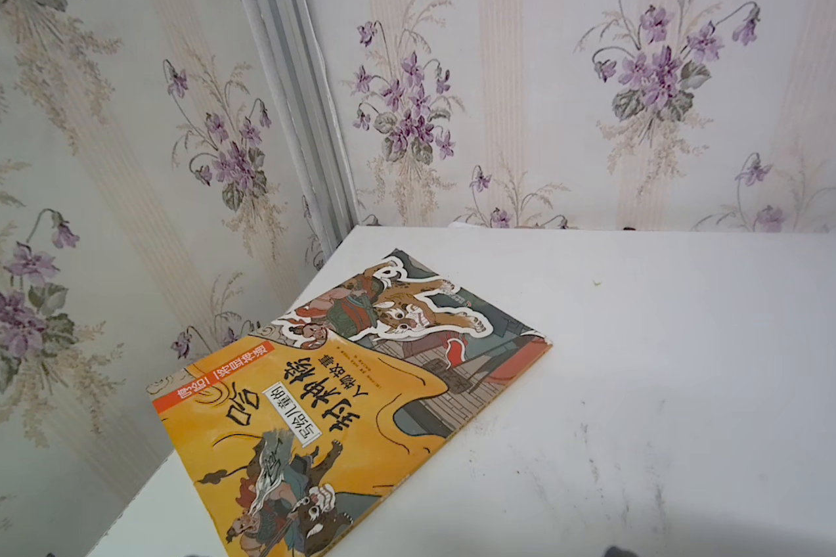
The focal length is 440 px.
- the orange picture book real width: 9.0 in
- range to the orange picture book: 11.3 in
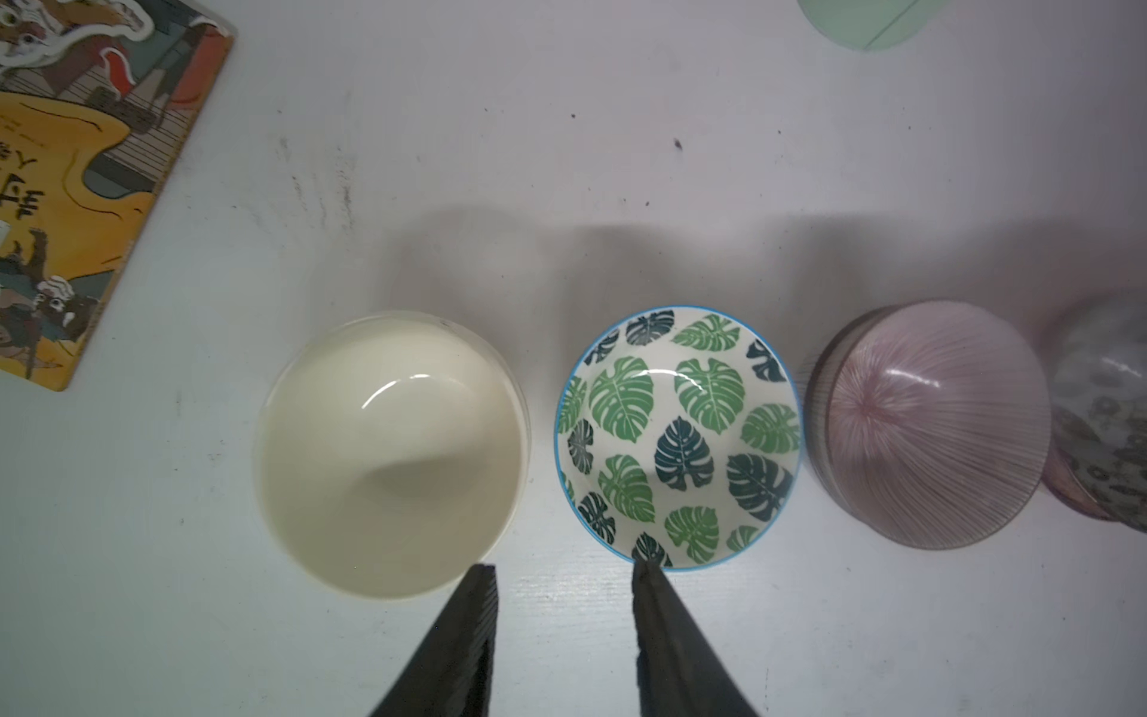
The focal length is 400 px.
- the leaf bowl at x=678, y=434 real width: 4.9 in
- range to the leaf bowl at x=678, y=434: 9.4 in
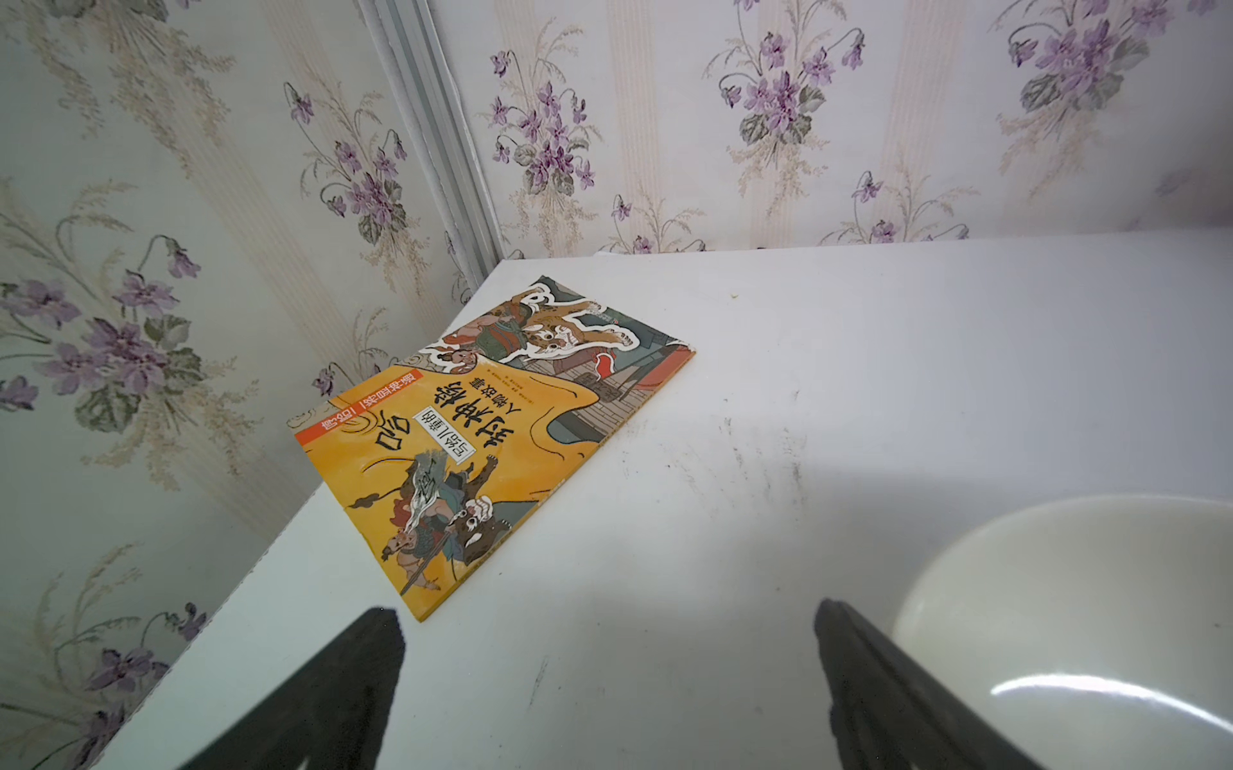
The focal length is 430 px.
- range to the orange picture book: 10.8 in
